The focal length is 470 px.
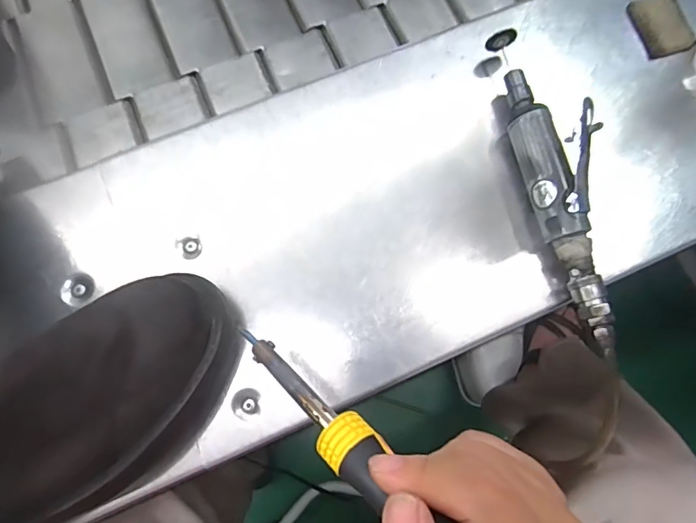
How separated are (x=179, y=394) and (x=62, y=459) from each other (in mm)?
66

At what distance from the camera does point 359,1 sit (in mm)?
465

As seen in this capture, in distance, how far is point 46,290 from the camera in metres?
0.350

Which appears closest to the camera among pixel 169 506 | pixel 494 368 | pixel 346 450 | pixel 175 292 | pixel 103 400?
pixel 346 450

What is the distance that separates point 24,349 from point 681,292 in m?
1.396

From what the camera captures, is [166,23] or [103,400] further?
[166,23]

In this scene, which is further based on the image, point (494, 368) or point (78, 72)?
point (494, 368)

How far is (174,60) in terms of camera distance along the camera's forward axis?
44.6 centimetres

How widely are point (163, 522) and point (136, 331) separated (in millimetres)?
324

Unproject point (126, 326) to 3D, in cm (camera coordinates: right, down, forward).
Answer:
(-12.9, 3.8, 27.7)

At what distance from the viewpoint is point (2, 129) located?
43.1cm

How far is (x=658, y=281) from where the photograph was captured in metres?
1.233

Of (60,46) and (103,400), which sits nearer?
(103,400)

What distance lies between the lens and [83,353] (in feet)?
0.907

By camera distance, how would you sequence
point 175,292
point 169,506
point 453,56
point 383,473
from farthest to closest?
1. point 169,506
2. point 453,56
3. point 175,292
4. point 383,473

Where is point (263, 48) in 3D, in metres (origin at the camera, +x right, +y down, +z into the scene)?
(-0.080, -0.203, 0.452)

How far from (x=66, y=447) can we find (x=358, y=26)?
416mm

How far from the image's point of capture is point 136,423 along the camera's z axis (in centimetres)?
27.5

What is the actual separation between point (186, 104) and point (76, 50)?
0.124m

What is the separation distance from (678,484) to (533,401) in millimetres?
327

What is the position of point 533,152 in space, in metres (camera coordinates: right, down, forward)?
(0.138, -0.081, 0.344)

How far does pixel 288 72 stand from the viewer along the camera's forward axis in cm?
44.5

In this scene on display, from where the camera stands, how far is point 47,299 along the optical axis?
35.0 cm
